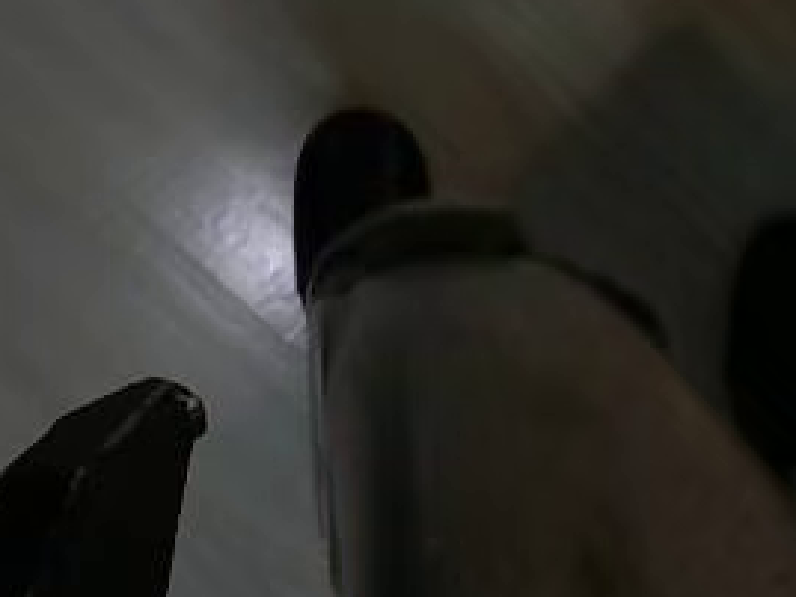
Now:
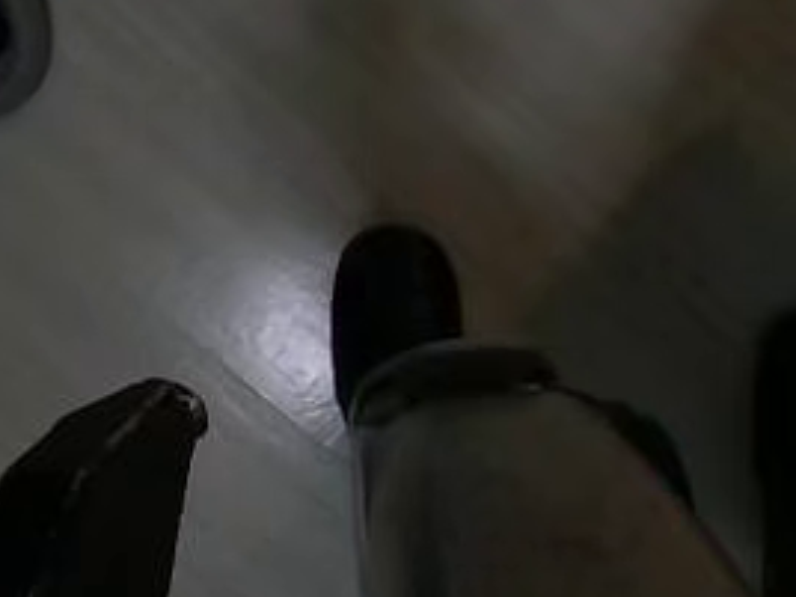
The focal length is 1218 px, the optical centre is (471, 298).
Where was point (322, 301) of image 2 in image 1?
[286, 187]
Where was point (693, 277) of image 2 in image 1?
[676, 177]
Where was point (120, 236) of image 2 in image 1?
[76, 108]
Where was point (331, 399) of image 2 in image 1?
[292, 290]
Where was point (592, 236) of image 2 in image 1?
[573, 129]
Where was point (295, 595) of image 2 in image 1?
[251, 491]
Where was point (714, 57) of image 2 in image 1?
out of view
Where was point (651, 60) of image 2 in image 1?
out of view
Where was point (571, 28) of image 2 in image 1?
out of view
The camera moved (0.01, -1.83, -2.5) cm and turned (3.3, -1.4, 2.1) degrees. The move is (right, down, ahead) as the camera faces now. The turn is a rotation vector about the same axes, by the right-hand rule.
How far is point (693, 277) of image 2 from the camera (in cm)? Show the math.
Match in image 1: (676, 177)
Lens distortion: small
With the camera's turn undone = (676, 177) rotated by (-3.3, 1.4, -2.1) degrees = (703, 239)
Disparity in y = 239 - 277 = -38 px
Pixels from centre = 239 - 298 = -59 px
Depth = (focal length · move down - pixels from centre · move ahead) / disparity = (1218 · (-1.83) - (-59) · (-2.5)) / (-38) = (-2228.94 - 147.5) / (-38) = -2376.44 / (-38) = 62.5 cm
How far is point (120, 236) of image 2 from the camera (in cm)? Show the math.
Match in image 1: (76, 108)
Lens distortion: small
With the camera's turn undone = (76, 108) rotated by (-3.3, 1.4, -2.1) degrees = (106, 194)
Disparity in y = 194 - 236 = -42 px
Pixels from centre = 194 - 298 = -104 px
Depth = (focal length · move down - pixels from centre · move ahead) / disparity = (1218 · (-1.83) - (-104) · (-2.5)) / (-42) = (-2228.94 - 260) / (-42) = -2488.94 / (-42) = 59.3 cm
